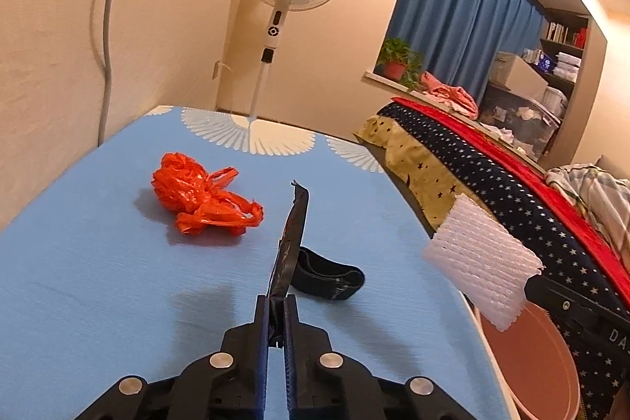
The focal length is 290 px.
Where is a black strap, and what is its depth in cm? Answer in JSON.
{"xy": [324, 275], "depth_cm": 24.3}
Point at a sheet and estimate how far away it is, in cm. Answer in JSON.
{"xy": [481, 263], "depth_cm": 16.7}
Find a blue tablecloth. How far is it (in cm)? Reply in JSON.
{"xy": [63, 300], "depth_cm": 16.7}
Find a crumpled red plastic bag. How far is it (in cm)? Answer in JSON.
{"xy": [195, 201], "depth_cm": 25.6}
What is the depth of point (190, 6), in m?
0.51
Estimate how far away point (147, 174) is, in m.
0.32
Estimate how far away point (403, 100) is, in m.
1.02
